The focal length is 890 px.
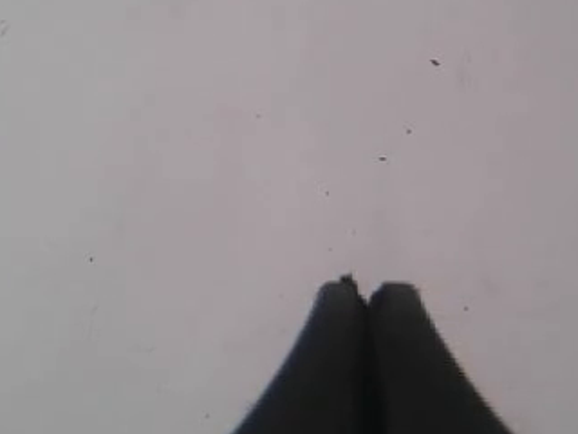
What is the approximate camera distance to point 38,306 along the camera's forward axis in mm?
331

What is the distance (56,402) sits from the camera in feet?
0.99

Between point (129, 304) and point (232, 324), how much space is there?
43 mm

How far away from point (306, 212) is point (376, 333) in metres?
0.21

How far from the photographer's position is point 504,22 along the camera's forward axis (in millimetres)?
340

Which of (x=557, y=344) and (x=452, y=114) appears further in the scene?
(x=452, y=114)

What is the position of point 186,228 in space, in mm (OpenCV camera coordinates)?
(-37, 4, 330)

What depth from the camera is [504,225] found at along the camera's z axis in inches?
11.03

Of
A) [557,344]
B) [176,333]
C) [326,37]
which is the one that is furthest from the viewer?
[326,37]

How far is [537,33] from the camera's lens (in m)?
0.33

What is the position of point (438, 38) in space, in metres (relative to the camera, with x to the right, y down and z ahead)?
(0.059, -0.071, 0.347)

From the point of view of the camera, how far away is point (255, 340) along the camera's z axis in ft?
0.94

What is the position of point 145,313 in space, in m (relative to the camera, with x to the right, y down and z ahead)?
(-0.048, 0.032, 0.312)

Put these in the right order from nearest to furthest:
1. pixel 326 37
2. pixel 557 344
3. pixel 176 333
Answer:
1. pixel 557 344
2. pixel 176 333
3. pixel 326 37

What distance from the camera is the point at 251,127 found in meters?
0.35

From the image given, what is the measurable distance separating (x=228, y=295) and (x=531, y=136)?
4.56 inches

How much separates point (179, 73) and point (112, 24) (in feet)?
0.22

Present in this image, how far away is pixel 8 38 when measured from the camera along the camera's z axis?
46.3 cm

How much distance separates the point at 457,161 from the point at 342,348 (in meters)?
0.21

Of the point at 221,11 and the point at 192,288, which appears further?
the point at 221,11

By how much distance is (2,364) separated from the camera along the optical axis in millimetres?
320

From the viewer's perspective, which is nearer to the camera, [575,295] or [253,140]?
[575,295]

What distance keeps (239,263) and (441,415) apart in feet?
0.75
